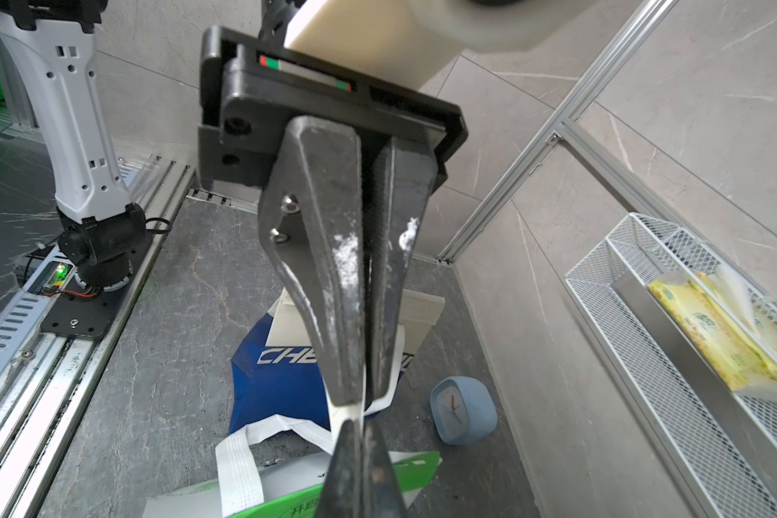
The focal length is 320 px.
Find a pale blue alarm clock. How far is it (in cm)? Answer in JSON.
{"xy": [463, 407], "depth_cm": 52.2}
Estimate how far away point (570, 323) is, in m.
0.61
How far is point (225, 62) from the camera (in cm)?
8.9
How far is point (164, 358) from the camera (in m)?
0.46
